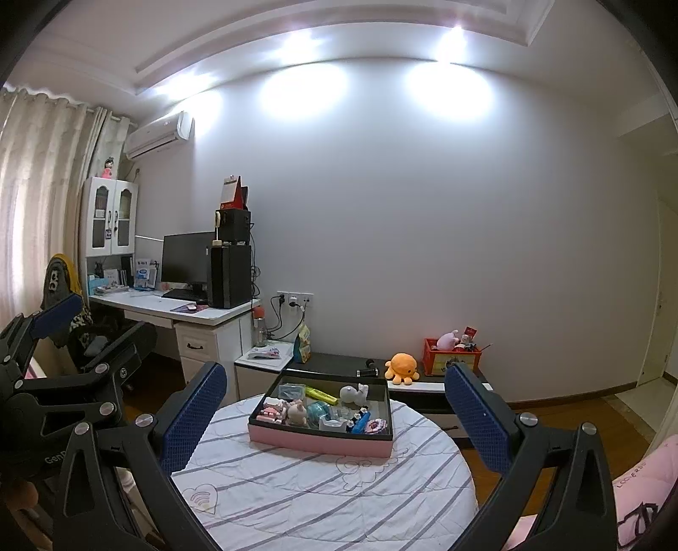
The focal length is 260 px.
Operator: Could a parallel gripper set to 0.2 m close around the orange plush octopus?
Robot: yes
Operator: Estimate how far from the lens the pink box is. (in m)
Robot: approx. 0.42 m
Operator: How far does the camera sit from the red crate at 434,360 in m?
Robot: approx. 1.34 m
